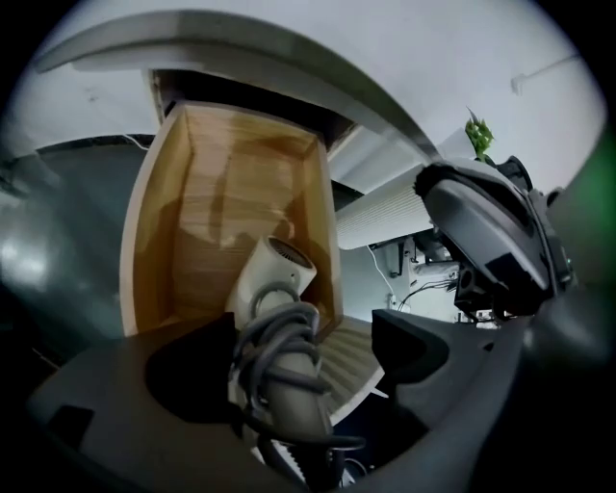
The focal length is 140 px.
depth from camera for the spot at (381, 226) 0.711m.
